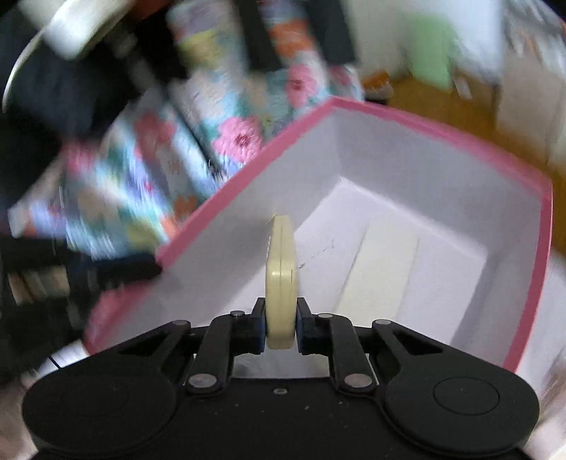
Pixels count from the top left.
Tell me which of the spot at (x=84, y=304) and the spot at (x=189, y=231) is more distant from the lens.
The spot at (x=189, y=231)
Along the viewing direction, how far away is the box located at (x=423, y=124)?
About 168 mm
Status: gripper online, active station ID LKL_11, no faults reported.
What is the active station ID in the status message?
The active station ID is LKL_11.
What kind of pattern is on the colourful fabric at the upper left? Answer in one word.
Floral
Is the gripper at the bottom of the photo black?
Yes, it's black.
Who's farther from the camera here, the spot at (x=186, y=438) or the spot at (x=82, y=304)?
The spot at (x=82, y=304)
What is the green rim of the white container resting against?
The container's rim is pink, not green.
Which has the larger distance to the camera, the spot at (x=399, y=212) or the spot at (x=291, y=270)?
The spot at (x=399, y=212)
